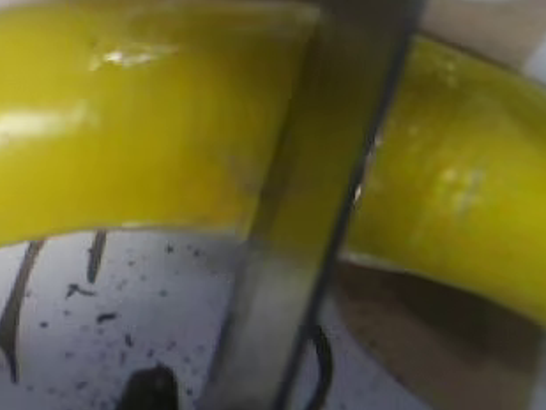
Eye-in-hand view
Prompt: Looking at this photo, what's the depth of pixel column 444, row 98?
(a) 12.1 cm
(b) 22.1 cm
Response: (a)

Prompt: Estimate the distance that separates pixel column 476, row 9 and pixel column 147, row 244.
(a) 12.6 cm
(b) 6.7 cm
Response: (b)

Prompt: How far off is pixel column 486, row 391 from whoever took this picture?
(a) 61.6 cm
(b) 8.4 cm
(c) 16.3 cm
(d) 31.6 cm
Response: (c)

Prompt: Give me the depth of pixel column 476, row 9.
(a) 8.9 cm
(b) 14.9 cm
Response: (b)

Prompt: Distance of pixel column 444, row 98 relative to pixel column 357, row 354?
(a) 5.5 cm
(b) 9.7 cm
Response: (a)

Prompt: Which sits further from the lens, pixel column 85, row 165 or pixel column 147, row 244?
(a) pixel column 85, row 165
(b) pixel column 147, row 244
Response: (b)

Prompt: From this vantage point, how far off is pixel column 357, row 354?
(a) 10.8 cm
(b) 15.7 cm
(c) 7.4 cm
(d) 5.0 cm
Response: (b)

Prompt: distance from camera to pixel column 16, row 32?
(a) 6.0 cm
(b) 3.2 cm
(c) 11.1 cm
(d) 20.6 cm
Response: (c)

